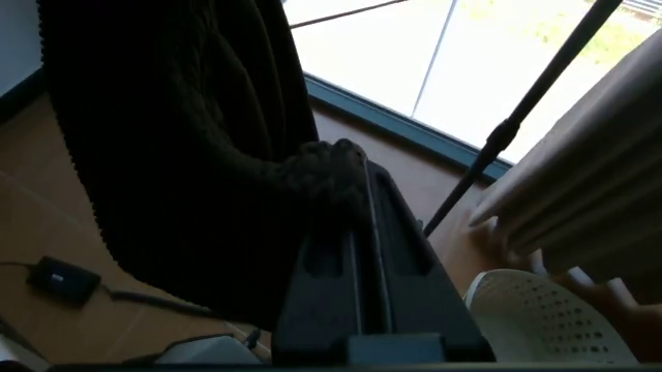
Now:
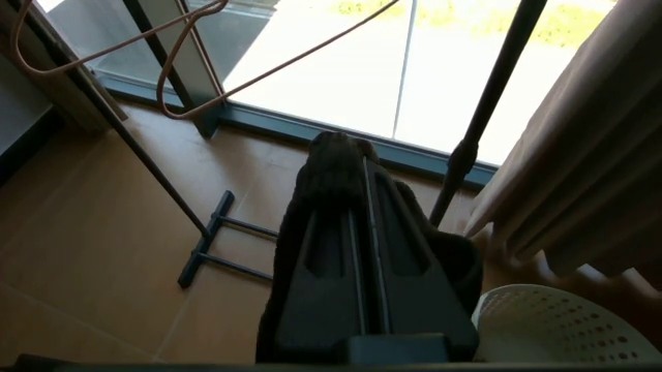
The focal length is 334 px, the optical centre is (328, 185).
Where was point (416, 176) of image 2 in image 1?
[425, 158]
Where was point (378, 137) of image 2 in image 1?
[395, 115]
